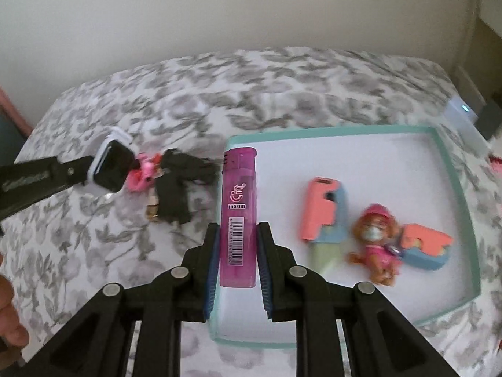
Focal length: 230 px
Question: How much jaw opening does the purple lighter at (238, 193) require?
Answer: 19 millimetres

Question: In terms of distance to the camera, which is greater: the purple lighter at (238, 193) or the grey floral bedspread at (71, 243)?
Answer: the grey floral bedspread

